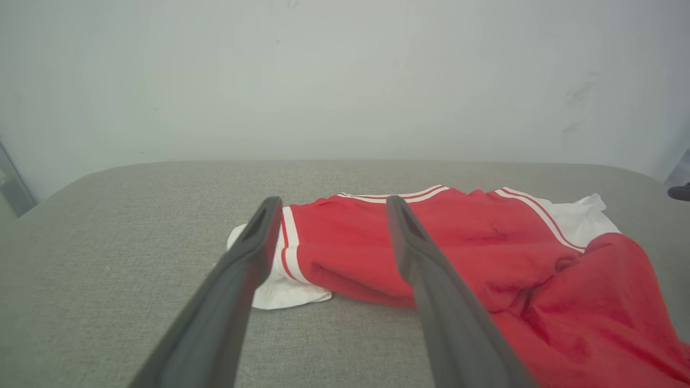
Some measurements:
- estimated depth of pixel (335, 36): 54.7 centimeters
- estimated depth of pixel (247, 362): 17.9 centimeters
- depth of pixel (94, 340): 18.4 centimeters
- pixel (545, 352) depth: 16.9 centimeters
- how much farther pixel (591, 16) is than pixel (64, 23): 9.3 centimeters
